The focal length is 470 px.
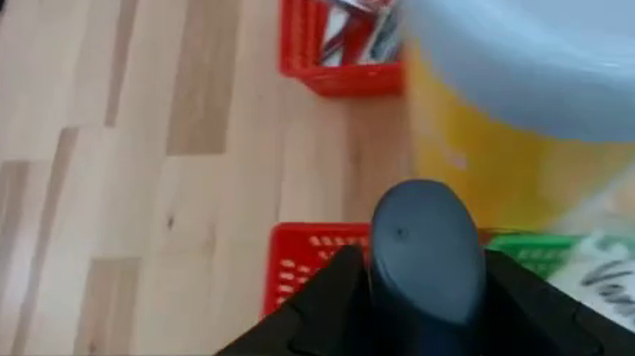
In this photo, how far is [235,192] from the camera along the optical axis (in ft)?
1.100

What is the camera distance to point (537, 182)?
0.155m

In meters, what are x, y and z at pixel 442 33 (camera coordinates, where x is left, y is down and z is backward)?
(-0.031, -0.035, -0.112)

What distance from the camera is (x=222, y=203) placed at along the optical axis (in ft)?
1.098

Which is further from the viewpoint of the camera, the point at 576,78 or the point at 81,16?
the point at 81,16

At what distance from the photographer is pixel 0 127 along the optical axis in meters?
0.395

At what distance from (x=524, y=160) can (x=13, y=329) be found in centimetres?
35.2

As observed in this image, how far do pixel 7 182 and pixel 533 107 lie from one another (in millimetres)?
391

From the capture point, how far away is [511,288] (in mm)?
77

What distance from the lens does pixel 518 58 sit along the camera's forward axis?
98 mm

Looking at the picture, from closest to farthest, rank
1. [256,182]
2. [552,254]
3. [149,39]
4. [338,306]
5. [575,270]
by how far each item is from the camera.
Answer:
[338,306] → [575,270] → [552,254] → [256,182] → [149,39]

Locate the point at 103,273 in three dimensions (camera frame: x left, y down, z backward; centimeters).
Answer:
(14.5, 6.5, -33.8)

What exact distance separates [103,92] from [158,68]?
46mm

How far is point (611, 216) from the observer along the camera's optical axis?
0.274 m

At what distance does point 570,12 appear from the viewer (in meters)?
0.094

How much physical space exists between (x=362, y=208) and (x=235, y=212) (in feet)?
0.289

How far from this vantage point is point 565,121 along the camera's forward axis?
0.351 feet

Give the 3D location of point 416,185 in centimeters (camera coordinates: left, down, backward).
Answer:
(-2.0, 0.1, -9.5)

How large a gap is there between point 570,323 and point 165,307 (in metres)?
0.298

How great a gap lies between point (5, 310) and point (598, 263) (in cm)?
37.4

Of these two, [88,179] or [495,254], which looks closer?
[495,254]

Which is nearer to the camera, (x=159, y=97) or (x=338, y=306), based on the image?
(x=338, y=306)

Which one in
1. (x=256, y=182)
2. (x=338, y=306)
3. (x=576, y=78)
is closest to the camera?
(x=338, y=306)
